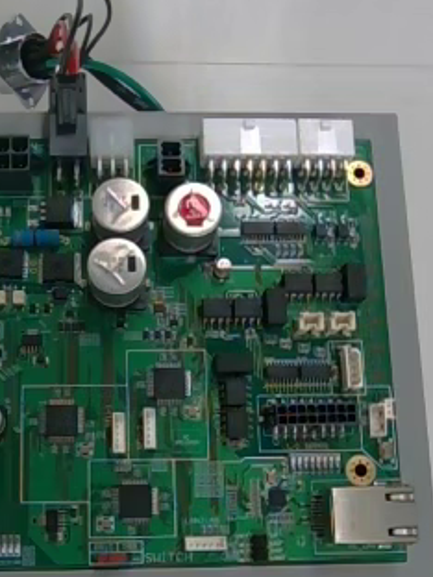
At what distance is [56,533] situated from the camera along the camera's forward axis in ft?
0.657

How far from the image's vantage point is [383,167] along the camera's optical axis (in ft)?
0.838

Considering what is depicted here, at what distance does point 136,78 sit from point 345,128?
0.695ft

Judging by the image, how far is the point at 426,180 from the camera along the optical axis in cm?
43.1

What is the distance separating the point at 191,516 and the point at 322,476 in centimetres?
4.1

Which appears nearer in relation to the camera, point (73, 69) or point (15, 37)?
point (73, 69)

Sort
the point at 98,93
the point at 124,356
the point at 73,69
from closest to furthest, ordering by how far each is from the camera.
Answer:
the point at 124,356
the point at 73,69
the point at 98,93

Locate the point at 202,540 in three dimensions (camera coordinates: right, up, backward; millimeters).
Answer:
(-4, -73, -204)

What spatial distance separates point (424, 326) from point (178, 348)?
0.703ft

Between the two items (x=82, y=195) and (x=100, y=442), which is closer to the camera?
(x=100, y=442)

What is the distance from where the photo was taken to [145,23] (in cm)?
44.2

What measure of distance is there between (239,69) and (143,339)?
25.9 centimetres

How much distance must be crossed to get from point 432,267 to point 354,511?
0.234 meters

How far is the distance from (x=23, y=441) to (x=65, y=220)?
70mm

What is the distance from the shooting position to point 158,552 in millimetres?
203

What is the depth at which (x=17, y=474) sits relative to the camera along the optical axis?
0.675 feet

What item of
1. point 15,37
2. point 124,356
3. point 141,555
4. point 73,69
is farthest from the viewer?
point 15,37

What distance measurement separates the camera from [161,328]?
0.744 feet

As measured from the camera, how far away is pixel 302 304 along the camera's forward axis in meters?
0.235

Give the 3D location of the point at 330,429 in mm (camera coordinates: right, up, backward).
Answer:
(34, -43, -221)

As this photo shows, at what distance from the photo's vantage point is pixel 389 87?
1.471 ft

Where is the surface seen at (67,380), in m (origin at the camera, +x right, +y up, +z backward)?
(-0.045, -0.028, -0.217)
